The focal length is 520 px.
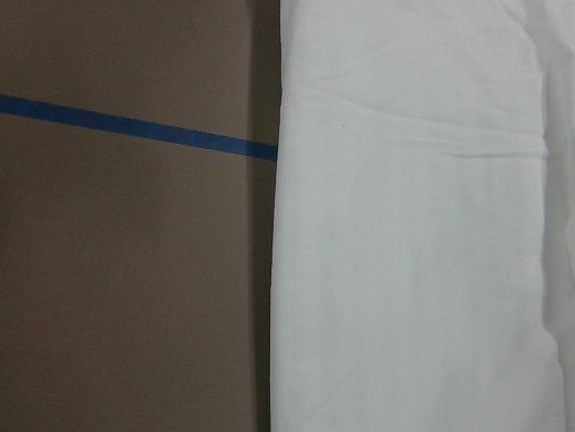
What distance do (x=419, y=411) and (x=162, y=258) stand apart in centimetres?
19.1

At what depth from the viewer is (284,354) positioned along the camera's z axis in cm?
31.2

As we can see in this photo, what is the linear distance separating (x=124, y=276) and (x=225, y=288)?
57 millimetres

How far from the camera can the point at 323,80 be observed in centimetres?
32.6

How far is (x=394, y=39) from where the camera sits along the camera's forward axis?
351 mm

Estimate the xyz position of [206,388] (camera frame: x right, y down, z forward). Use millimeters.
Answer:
(-46, 98, 300)

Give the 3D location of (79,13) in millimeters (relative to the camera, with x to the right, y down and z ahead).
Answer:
(-121, -118, 303)

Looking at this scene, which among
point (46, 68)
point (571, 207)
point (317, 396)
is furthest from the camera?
point (571, 207)

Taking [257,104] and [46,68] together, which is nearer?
[46,68]

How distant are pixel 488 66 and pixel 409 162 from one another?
0.345 feet

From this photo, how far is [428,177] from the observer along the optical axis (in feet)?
1.172

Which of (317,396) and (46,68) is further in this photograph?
(317,396)

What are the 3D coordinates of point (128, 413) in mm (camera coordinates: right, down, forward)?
(-86, 107, 287)

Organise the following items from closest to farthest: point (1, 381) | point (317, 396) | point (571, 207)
point (1, 381), point (317, 396), point (571, 207)

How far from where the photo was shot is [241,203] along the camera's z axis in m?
0.318

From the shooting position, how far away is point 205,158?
1.034 ft

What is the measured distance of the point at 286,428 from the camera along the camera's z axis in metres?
0.310

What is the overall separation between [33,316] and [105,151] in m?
0.096

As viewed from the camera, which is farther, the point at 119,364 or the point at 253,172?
the point at 253,172

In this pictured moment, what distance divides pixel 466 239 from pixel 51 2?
0.302 meters

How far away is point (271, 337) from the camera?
30.8 cm

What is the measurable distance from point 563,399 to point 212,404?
0.251m

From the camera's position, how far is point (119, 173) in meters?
0.300
